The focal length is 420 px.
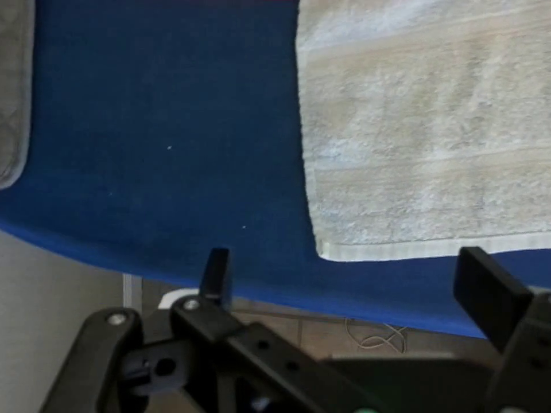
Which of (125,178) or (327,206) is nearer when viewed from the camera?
(327,206)

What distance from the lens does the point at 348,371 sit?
92mm

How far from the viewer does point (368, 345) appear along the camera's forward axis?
3.970ft

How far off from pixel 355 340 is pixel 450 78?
1039mm

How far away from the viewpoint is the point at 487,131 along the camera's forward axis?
29.9cm

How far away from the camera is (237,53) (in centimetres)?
32.1

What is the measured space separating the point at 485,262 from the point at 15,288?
94.4 centimetres

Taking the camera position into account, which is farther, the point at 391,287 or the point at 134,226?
the point at 134,226

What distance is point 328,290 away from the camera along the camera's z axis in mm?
325

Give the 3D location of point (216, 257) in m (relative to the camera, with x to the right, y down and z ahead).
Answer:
(-0.021, 0.018, 0.147)

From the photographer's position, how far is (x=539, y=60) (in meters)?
0.29

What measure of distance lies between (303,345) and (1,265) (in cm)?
80.7

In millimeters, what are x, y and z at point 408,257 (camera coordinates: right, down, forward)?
(99, 38, 315)

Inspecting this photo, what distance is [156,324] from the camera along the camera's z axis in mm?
114

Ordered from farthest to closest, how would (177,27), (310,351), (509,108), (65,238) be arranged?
(310,351), (65,238), (177,27), (509,108)

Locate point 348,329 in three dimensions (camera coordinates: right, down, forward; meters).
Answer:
(0.208, 0.354, 1.213)

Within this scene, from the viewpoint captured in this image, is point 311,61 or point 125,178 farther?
point 125,178

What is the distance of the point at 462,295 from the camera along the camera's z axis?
157 mm

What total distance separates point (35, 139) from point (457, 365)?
1.195 feet

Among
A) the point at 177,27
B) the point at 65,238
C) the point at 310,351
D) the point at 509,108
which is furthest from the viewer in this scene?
the point at 310,351

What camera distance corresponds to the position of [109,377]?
0.287 ft

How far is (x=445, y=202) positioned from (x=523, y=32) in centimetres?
12.6

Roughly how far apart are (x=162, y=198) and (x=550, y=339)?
0.953 feet
